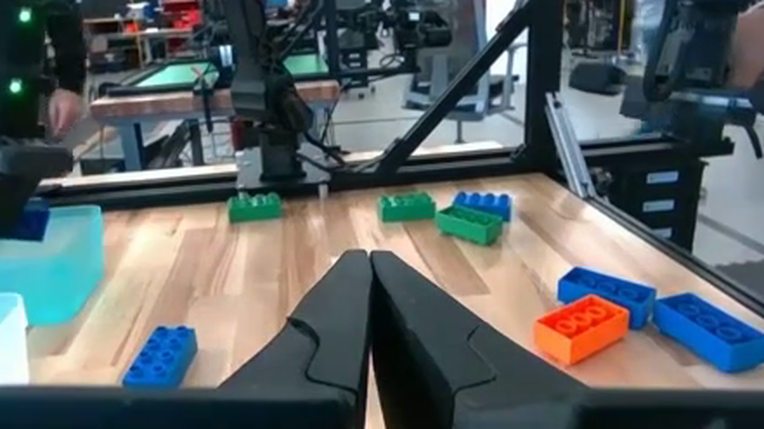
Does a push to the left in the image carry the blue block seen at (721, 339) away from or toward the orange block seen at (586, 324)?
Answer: Toward
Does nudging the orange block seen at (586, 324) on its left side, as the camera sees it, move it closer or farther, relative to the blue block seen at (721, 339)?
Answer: Closer
